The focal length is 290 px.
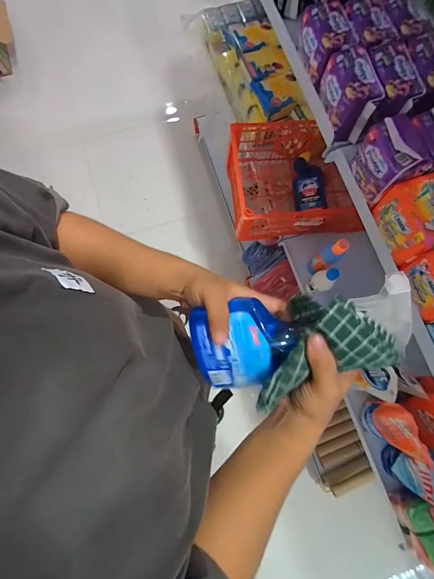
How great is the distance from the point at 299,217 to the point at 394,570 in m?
1.64

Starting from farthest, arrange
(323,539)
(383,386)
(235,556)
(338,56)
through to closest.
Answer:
(323,539) > (383,386) > (338,56) > (235,556)

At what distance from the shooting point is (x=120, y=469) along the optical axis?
0.592 ft

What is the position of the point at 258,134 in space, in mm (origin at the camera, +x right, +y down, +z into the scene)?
(120, -441, 814)

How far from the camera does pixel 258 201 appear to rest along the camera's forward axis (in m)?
0.88

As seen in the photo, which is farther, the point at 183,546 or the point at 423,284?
the point at 423,284

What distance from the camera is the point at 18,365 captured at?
17.1 cm

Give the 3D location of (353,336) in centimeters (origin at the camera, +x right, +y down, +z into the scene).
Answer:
(11.7, 4.0, 24.5)

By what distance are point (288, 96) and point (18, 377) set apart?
98.1 cm

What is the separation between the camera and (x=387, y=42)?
0.46 meters

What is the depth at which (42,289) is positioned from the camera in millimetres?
192

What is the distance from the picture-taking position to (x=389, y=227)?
1.411 ft

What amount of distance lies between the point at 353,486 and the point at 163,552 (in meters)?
1.15

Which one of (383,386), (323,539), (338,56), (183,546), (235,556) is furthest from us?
(323,539)

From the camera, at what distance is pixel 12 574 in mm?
125

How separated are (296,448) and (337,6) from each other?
67.0 centimetres

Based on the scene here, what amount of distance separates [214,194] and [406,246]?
1.03 metres

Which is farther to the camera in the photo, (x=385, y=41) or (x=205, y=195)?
(x=205, y=195)

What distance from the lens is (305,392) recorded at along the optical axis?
0.908 ft

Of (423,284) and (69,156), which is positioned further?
(69,156)

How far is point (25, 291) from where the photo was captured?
0.599 ft

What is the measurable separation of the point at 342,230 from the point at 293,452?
2.334 feet

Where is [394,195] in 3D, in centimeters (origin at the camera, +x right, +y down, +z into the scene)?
(25.6, -13.6, 41.2)
